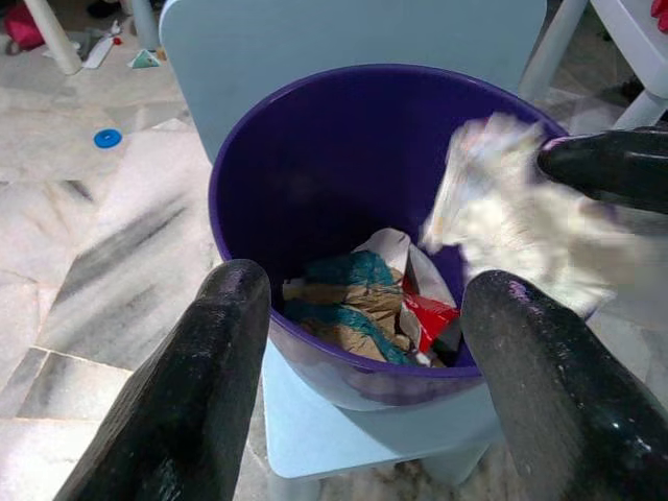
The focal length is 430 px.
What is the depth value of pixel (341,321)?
16 inches
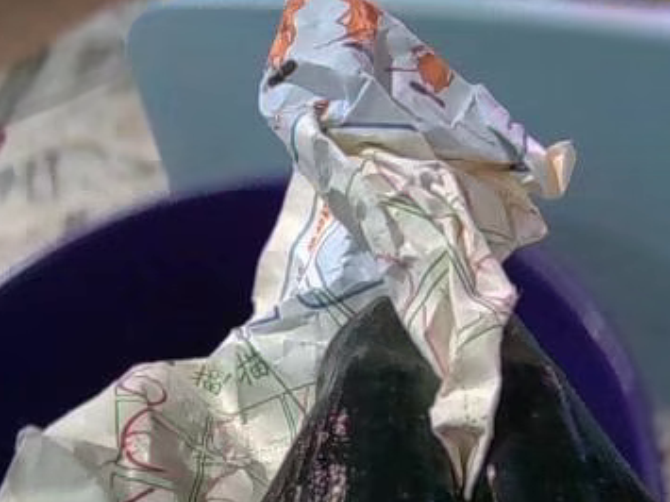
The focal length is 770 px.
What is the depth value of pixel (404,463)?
2 inches
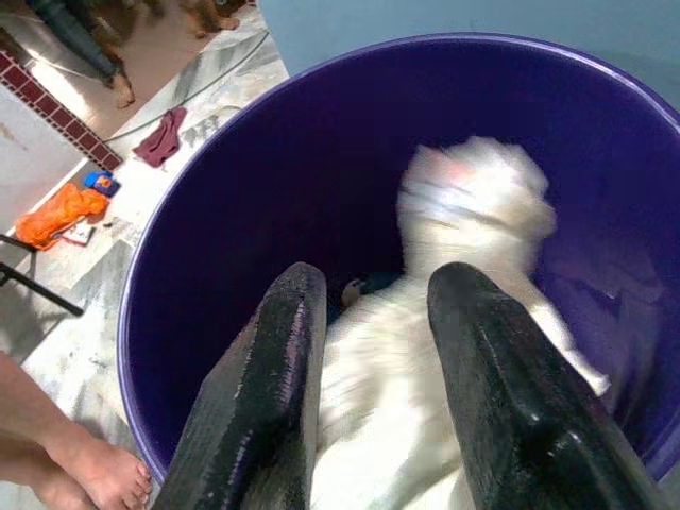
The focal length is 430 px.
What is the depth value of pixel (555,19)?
10 inches
